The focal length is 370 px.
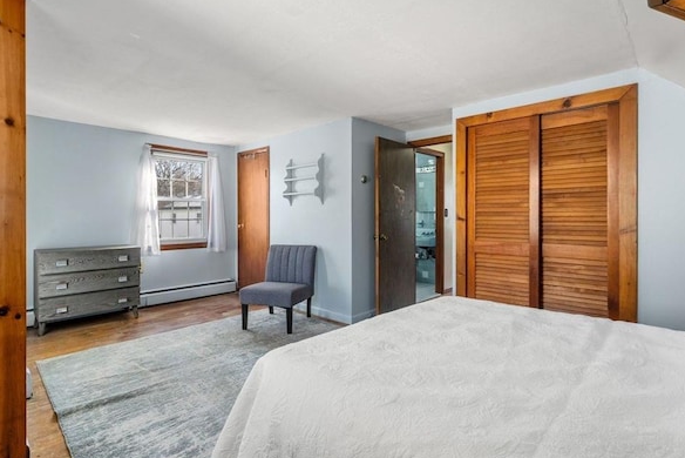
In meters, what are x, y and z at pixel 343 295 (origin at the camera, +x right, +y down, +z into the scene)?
(0.00, 0.75, 4.15)

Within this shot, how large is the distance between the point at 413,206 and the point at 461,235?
4.04ft

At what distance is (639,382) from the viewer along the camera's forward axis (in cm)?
113

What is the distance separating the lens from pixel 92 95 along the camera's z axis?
327 cm

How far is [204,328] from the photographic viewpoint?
3885 mm

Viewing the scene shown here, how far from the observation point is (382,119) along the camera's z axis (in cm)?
414

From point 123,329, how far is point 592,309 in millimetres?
4432

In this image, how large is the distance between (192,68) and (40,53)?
95 cm

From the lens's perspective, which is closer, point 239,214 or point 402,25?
point 402,25

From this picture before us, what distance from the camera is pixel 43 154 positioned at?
4.04 metres

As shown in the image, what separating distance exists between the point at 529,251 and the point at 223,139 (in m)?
4.10

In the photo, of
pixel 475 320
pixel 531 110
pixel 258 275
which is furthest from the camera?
pixel 258 275

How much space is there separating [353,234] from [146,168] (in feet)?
9.44

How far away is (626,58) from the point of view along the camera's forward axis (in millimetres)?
2516

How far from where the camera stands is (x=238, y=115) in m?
3.94

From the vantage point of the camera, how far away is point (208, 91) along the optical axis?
125 inches

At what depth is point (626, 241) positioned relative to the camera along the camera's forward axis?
8.93 feet

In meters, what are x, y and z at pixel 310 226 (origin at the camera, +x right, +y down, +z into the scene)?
(-0.40, -0.03, 4.51)

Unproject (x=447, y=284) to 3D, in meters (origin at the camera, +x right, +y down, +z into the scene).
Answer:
(1.66, 0.89, 5.87)

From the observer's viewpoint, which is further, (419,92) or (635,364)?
(419,92)

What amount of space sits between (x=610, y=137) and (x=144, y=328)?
4.63 m

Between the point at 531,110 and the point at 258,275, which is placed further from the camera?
the point at 258,275

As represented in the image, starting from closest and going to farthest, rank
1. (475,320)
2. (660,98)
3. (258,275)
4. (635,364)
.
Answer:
(635,364)
(475,320)
(660,98)
(258,275)
